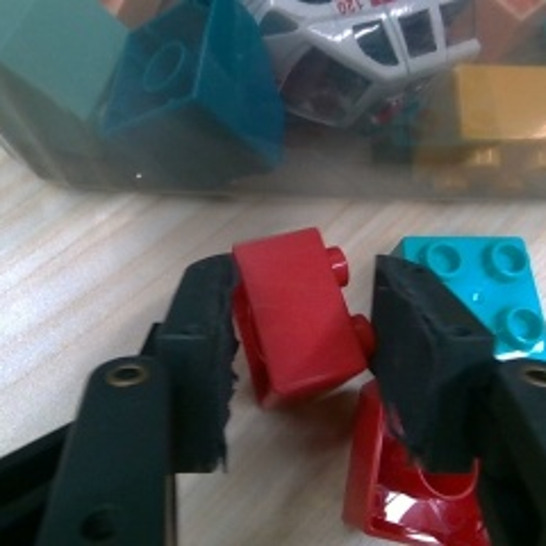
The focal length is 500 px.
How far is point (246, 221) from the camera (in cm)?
14.0
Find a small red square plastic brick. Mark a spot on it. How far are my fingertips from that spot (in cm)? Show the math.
Where the fingertips would meet: at (303, 306), depth ≈ 11.4 cm
Small red square plastic brick: at (305, 342), depth ≈ 9.2 cm
Forward = object depth - fingertip depth = 9.2 - 11.4 = -2.2 cm
Right of the fingertips ≈ -0.1 cm
Down from the fingertips ≈ 0.5 cm
Straight-line distance = √(forward² + right² + down²) = √((-2.2)² + (-0.1)² + 0.5²) = 2.3 cm
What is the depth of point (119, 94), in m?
0.099
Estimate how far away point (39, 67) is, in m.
0.090
